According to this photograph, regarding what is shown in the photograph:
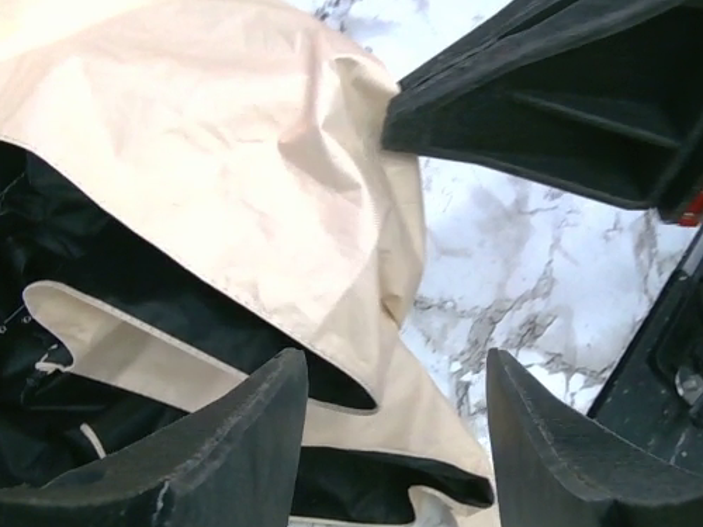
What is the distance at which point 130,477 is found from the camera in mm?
76

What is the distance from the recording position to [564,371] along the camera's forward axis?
375 mm

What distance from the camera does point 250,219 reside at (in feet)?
0.516

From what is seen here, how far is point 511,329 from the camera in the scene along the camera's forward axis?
37.1 cm

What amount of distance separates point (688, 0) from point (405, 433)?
0.671ft

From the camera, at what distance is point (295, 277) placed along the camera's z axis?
0.495ft

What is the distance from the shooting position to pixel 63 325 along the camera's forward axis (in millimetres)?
211

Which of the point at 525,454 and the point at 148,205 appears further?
the point at 148,205

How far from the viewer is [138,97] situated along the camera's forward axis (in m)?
0.169

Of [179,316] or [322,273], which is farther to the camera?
[179,316]

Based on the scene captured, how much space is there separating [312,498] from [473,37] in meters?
0.211

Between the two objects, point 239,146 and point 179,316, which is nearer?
point 239,146

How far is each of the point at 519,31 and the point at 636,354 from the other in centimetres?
32.4

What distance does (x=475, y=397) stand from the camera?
34.1 centimetres

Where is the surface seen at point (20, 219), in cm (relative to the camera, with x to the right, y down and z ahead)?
(-11.9, -1.5, 23.6)

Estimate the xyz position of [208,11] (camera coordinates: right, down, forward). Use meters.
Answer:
(-0.041, -0.073, 0.185)

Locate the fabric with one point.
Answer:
[173,122]

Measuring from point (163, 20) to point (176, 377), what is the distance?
5.16 inches
